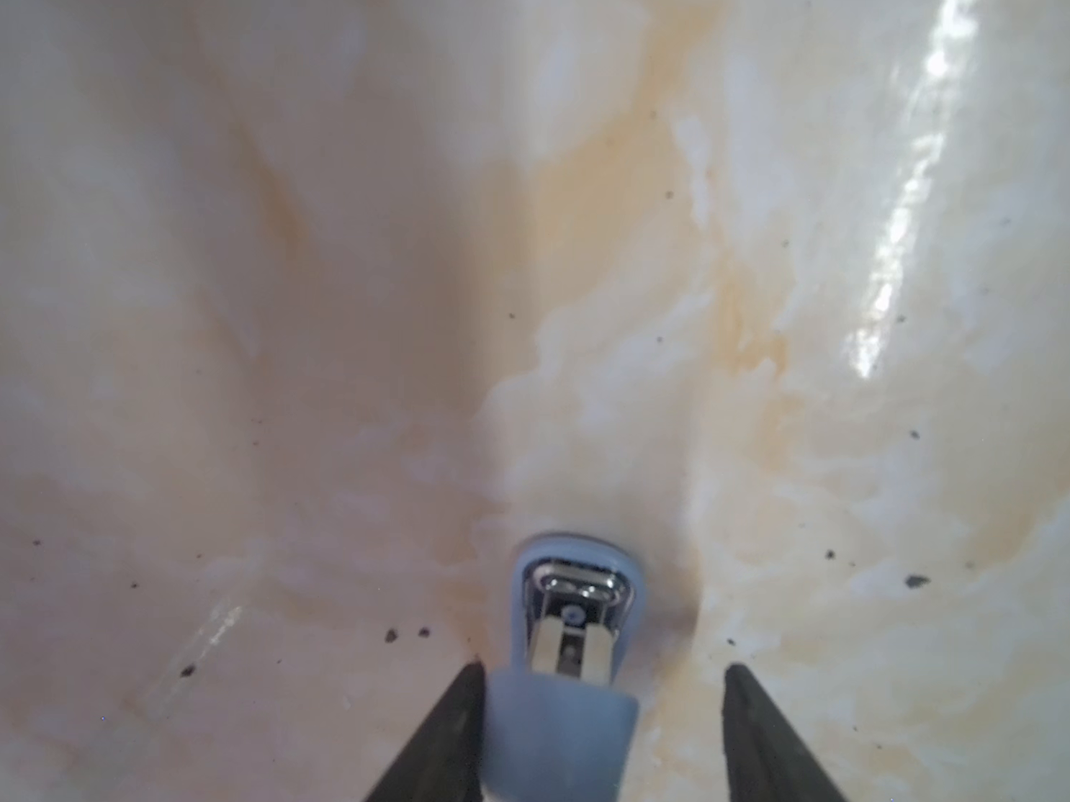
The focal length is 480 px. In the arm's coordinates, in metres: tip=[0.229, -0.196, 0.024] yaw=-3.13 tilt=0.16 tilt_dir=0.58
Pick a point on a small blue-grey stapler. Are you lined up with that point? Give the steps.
Small blue-grey stapler: at (561, 739)
Where the gripper would land: (604, 638)
Gap right in the image: about -0.004 m
Gap up in the image: about 0.013 m (as if seen from straight overhead; perspective puts the point's pixel below the landing spot)
Image right, in the arm's axes = (cos(yaw), sin(yaw)) = (cos(-3.13), sin(-3.13)) = (-1.000, -0.012)
Image up, in the arm's axes = (-sin(yaw), cos(yaw)) = (0.012, -1.000)
Move = gap right * image right + gap up * image up = -0.004 * (-1.000, -0.012) + 0.013 * (0.012, -1.000) = (0.004, -0.013) m
Target = tip + move = (0.229, -0.196) + (0.004, -0.013) = (0.233, -0.209) m
Length of the move = sqrt(0.004^2 + (-0.013)^2) = 0.014 m
Lined up (within 0.02 m)? 0.014 < 0.02, so yes
